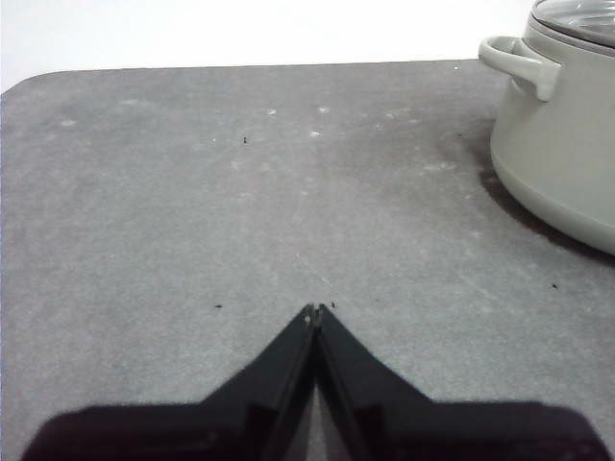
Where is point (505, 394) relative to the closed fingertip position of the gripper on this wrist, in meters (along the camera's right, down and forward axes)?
(0.099, 0.058, 0.094)

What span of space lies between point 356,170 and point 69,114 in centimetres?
36.5

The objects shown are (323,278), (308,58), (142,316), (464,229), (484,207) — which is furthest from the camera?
(308,58)

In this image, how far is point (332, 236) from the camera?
33.4 cm

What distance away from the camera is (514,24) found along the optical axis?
0.703 meters

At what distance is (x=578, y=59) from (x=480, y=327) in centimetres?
17.4

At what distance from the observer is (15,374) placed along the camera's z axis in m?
0.238

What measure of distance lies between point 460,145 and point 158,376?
14.45 inches

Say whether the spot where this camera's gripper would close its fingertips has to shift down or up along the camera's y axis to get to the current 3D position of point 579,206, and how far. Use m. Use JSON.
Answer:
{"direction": "up", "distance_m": 0.043}

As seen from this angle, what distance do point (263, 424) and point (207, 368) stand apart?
7.49 inches

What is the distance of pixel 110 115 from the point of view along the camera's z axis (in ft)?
1.734

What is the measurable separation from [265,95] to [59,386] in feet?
1.471

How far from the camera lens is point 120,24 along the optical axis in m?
0.653

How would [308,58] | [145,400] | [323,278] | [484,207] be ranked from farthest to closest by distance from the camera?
[308,58], [484,207], [323,278], [145,400]

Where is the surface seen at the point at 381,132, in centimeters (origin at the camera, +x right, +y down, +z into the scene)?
(7.4, -11.1, 48.8)

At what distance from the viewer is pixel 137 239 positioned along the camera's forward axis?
13.07 inches

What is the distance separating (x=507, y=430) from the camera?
0.172ft

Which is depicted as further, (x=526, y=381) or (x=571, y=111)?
(x=571, y=111)

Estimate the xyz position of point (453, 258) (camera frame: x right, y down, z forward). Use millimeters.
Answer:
(99, 20, 313)

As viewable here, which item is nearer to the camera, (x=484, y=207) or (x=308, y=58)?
(x=484, y=207)

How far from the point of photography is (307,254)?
31.8 centimetres

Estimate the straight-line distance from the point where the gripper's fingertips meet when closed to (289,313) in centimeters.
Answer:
14.2

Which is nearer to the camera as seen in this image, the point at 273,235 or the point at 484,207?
the point at 273,235

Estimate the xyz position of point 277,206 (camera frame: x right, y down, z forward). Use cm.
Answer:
(-3.2, -2.0, 36.7)

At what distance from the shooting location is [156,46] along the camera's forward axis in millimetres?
676

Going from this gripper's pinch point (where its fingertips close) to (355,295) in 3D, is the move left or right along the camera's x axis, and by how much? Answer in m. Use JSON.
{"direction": "right", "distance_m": 0.026}

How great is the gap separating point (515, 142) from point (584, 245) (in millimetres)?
92
